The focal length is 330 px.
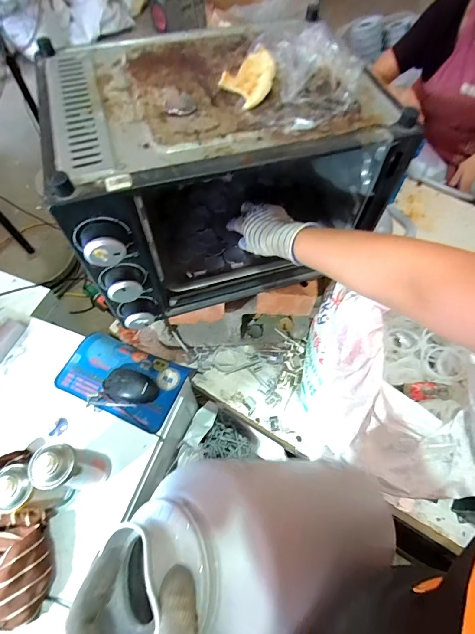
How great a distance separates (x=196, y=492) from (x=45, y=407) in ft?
1.917

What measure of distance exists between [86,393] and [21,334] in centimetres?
22.7

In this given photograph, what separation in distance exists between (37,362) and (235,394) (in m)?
0.468

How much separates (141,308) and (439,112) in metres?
1.394

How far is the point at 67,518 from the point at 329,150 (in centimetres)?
76.0

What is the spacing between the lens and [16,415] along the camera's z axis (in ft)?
2.368

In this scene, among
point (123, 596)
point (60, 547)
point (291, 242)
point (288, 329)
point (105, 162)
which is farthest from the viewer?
point (288, 329)

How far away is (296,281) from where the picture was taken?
2.071ft

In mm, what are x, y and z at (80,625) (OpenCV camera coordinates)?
(-99, 196, 211)

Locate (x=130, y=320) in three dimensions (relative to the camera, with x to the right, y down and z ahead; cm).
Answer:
(-16.1, 0.6, 50.2)

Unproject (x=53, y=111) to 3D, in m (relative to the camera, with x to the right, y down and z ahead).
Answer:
(-0.220, -0.246, 0.399)

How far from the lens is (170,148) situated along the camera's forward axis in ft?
1.209

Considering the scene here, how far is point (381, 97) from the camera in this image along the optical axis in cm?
43.7

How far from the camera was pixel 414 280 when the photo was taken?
1.058 feet

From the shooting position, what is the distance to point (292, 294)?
0.629m

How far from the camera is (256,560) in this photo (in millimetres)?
250

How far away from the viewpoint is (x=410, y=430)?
0.599 m

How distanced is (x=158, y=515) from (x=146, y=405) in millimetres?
478

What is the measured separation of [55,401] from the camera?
28.45 inches

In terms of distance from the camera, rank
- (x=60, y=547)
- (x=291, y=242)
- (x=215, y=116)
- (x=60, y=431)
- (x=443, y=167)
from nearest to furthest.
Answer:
1. (x=215, y=116)
2. (x=291, y=242)
3. (x=60, y=547)
4. (x=60, y=431)
5. (x=443, y=167)

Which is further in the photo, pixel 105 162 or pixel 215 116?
pixel 215 116

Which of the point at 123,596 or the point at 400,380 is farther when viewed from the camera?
the point at 400,380

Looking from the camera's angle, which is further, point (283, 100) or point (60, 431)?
point (60, 431)
